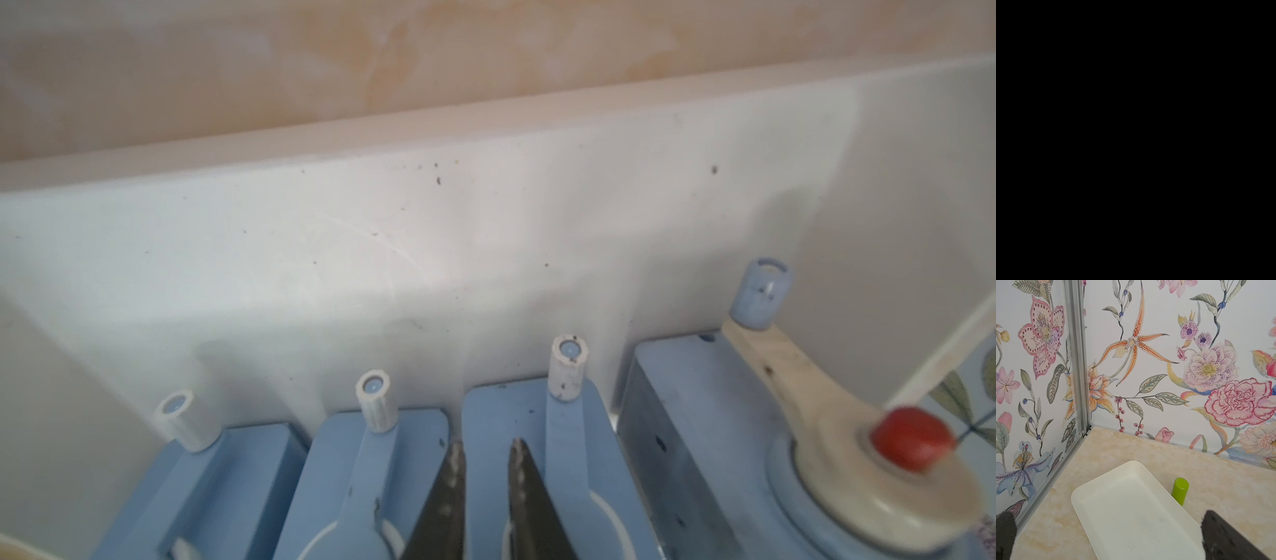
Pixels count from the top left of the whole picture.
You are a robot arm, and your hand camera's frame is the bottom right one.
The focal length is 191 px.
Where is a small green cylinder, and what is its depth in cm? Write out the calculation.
Location: (1179, 490)
Edge pixels: (1176, 500), (1183, 478)
Size in the image = √((1183 − 1176)² + (500 − 478)²) = 23 px
Actual size ≈ 4.7 cm
Distance from the camera = focal length × actual size ÷ size in the image = 191 × 4.7 ÷ 23 = 39.0 cm
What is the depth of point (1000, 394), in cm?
35.5
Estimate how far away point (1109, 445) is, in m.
0.586
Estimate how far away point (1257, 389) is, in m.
0.461
